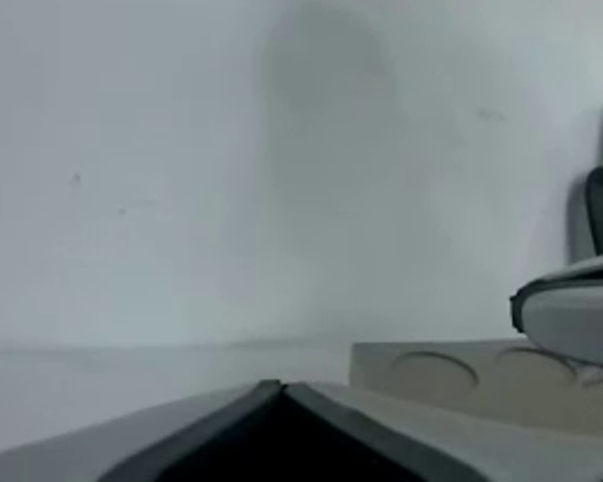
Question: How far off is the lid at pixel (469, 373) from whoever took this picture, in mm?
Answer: 306 mm.

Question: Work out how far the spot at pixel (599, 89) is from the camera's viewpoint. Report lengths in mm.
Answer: 562 mm.

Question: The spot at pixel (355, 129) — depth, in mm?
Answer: 437 mm.

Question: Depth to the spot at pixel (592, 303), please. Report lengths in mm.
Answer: 106 mm.

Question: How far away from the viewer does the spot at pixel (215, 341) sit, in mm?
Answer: 428 mm.

